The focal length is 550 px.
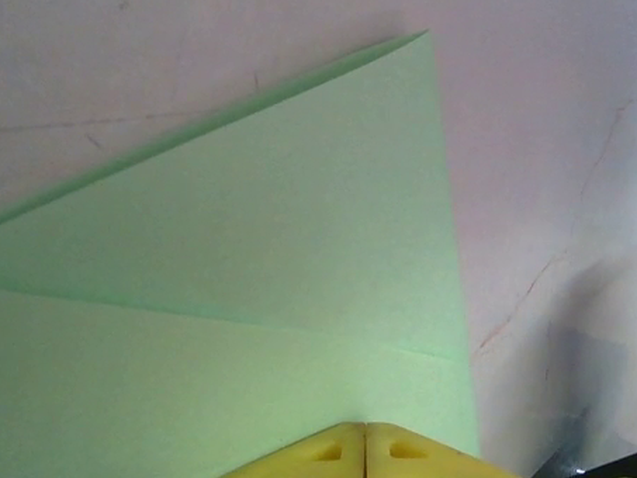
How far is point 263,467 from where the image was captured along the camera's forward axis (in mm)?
76

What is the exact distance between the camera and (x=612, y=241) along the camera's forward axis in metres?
0.17

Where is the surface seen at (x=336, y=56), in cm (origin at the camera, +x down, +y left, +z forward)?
(-2.5, -0.3, 7.5)

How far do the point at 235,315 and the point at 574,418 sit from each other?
0.497 feet

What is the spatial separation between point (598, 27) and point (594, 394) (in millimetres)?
126

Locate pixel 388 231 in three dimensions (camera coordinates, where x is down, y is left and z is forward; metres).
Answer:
(-0.001, -0.012, 0.091)

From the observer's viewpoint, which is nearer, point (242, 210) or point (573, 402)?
point (242, 210)

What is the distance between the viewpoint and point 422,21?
86 mm

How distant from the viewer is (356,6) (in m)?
0.08

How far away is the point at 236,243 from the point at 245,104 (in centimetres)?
1.7

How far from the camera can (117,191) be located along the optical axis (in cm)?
5.9

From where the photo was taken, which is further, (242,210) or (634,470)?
(634,470)

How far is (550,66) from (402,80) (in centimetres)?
5.1

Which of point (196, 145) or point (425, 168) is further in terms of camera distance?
point (425, 168)

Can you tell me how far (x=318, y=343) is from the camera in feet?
0.28

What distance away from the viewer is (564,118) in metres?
0.13

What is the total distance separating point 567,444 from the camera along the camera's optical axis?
0.587 feet

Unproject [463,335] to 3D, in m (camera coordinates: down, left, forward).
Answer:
(0.020, -0.031, 0.115)

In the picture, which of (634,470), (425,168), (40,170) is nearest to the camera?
(40,170)

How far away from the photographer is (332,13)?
0.07 m

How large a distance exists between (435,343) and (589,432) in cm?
12.6

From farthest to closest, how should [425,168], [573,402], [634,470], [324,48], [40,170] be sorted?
[573,402], [634,470], [425,168], [324,48], [40,170]

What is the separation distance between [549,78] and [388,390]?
0.08 meters
